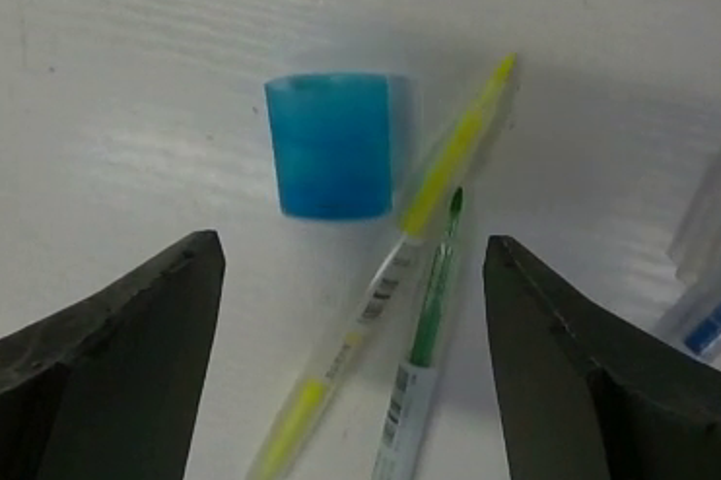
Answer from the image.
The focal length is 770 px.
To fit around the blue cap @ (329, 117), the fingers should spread 2.6cm.
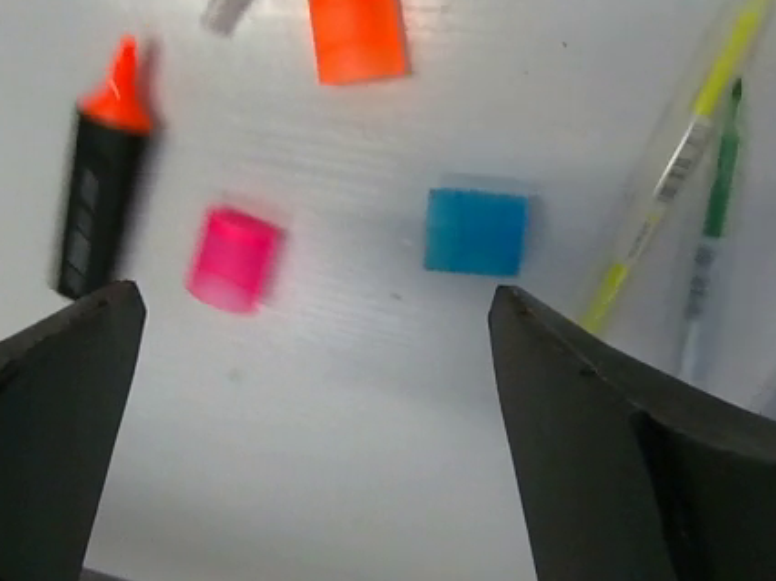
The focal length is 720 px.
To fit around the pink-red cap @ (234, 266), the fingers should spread 2.6cm.
